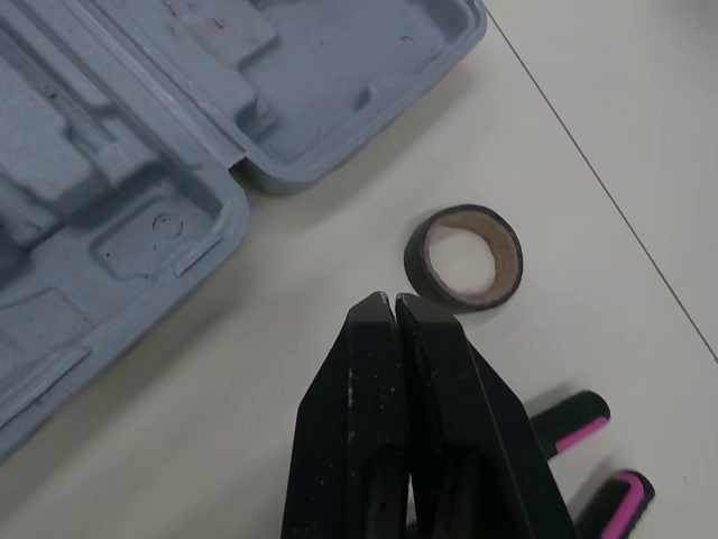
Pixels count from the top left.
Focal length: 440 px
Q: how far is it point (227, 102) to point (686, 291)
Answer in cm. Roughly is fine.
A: 21 cm.
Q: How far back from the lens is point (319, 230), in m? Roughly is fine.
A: 0.15 m.
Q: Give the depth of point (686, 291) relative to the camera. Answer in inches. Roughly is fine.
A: 8 in.
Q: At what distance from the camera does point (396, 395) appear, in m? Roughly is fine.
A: 0.06 m.
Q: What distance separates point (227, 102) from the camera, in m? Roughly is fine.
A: 0.15 m.
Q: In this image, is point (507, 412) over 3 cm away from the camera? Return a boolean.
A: True
